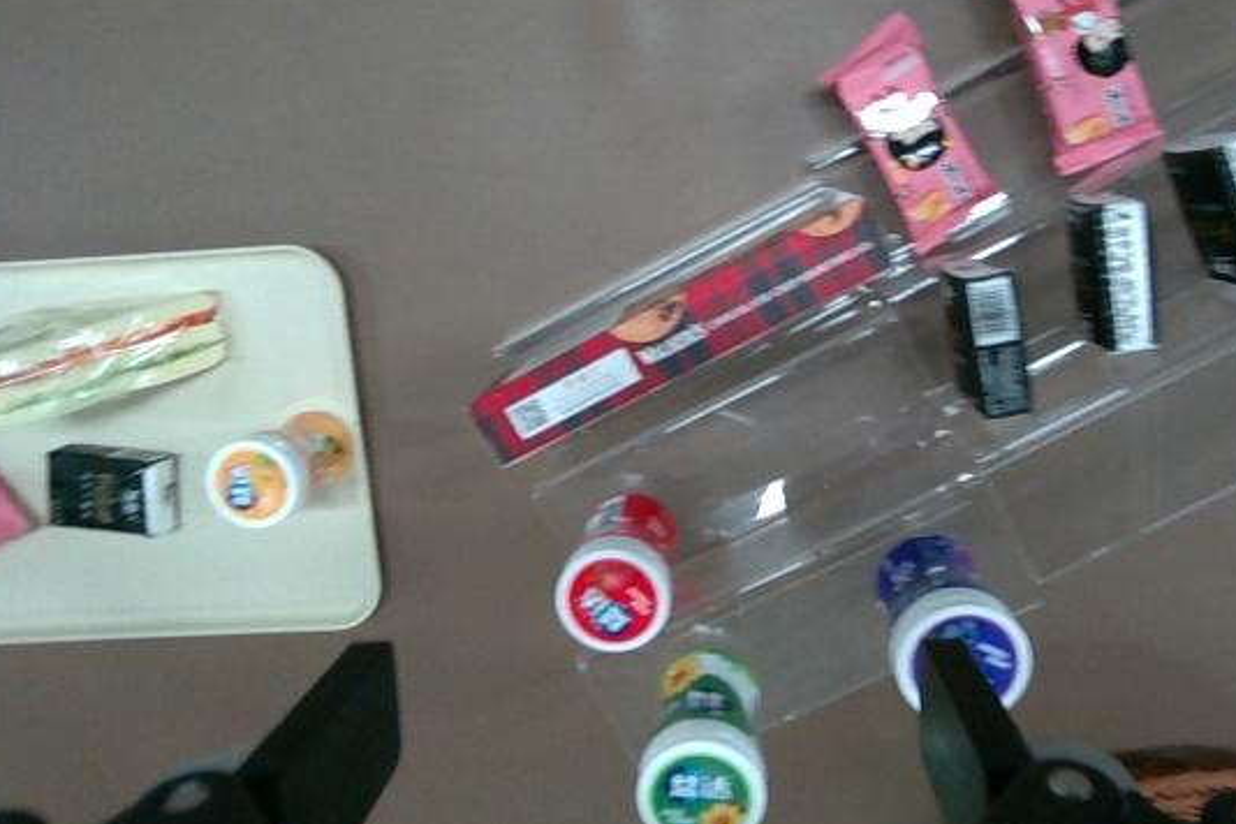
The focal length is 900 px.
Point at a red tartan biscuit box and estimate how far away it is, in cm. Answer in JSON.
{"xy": [802, 258], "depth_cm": 46.3}
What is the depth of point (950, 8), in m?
0.55
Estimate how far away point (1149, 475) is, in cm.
59.3
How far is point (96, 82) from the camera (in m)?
0.57
